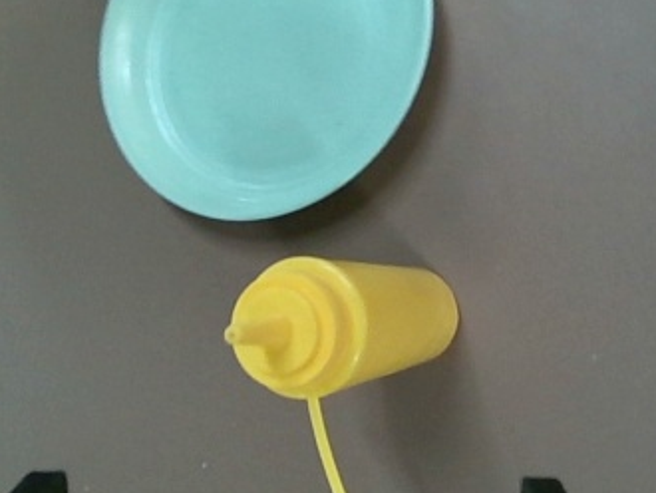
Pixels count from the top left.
Work out how far the spot at pixel (601,468) is from the camera's viewpoint. [m]
About 0.347 meters
Work out how far the spot at pixel (24,50) is from the camera's viewpoint. [m]
About 0.505 meters
Work out how far the spot at pixel (398,297) is from the camera's viewpoint. [m]
About 0.284 meters
Work out how far the spot at pixel (22,82) is from the camera's viewpoint. [m]
About 0.503 meters
Work out how far the spot at pixel (207,201) is from the camera's viewpoint. [m]
About 0.414 meters
Work out how far the spot at pixel (313,305) is from the camera's viewpoint. [m]
About 0.245 meters
dist the spot at pixel (323,201) to the spot at pixel (313,305) in m?
About 0.171 meters
What's the distance between the spot at pixel (601,468) and the spot at pixel (22,82) in m?
About 0.414 meters
